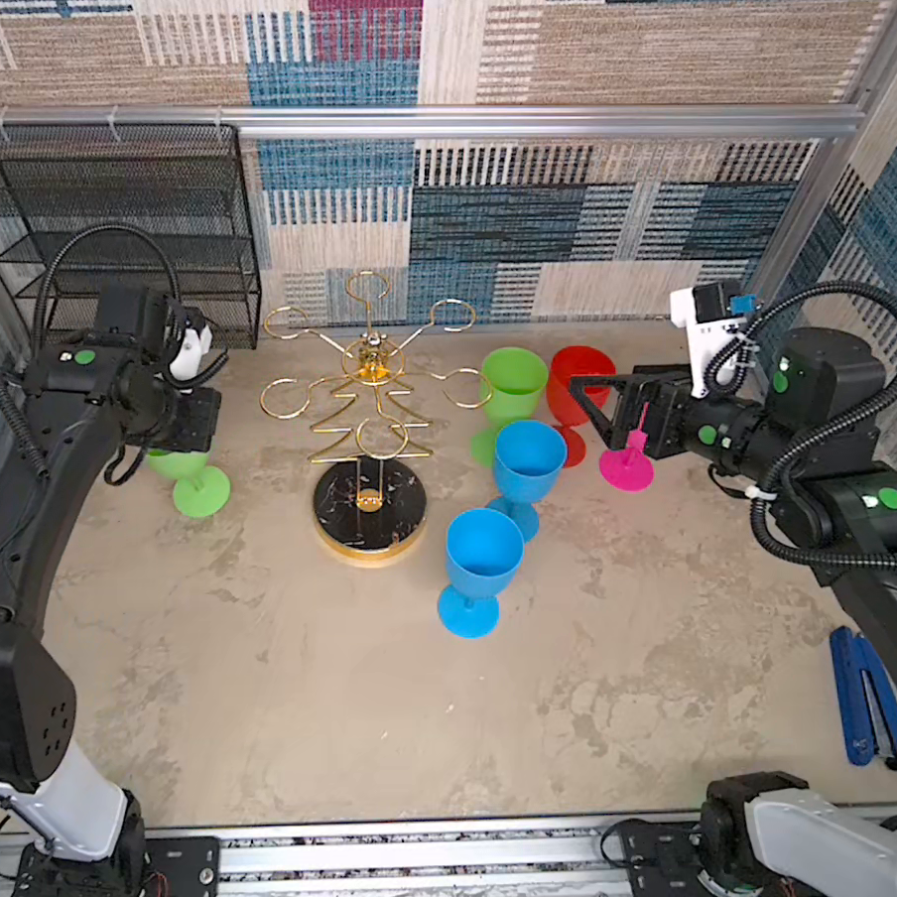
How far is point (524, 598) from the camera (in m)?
0.938
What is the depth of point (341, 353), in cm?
80.2
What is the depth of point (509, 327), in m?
1.260
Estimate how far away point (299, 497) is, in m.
1.033
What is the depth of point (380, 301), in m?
1.230
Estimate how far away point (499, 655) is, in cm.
89.6
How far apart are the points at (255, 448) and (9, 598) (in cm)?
62.9
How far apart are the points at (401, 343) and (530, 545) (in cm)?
35.8
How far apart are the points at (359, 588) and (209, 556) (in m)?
0.201
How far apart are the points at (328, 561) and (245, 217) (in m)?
0.482
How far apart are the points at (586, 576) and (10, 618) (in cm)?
71.7
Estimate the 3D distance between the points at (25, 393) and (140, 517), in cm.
48.5
